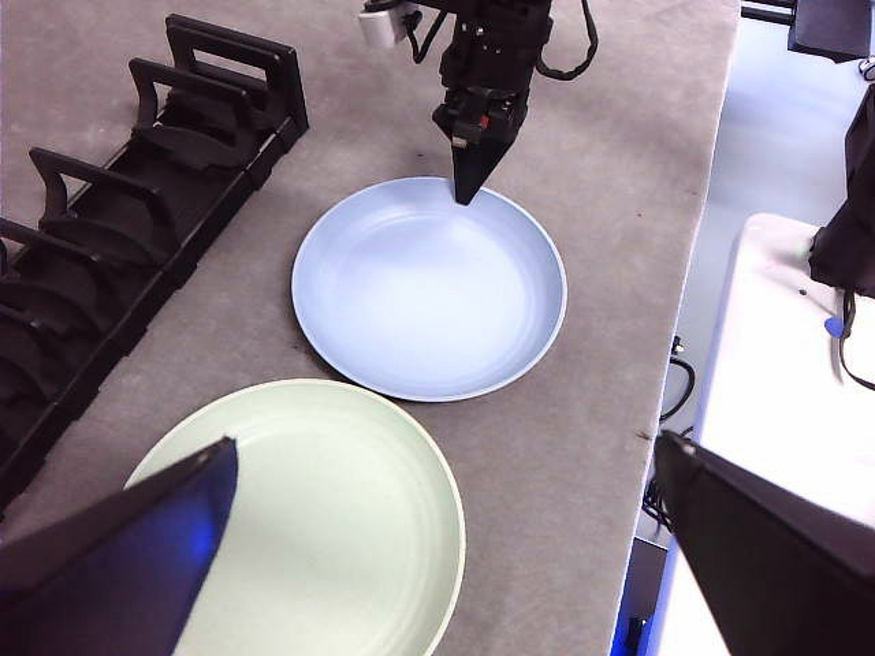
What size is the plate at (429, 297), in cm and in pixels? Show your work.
True span: about 19.9 cm
Edge pixels: (297, 258), (561, 322)
Span in pixels = sqrt((561 - 297)^2 + (322 - 258)^2) = 272 px
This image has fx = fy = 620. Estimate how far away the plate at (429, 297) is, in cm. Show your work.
Depth = focal length * true span / span in pixels = 620 * 19.9 / 272 = 45.4 cm
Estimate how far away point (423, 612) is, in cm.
34.3
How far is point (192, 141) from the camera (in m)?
0.52
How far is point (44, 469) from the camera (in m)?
0.39
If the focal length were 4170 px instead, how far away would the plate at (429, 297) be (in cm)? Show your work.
Depth = focal length * true span / span in pixels = 4170 * 19.9 / 272 = 305.1 cm
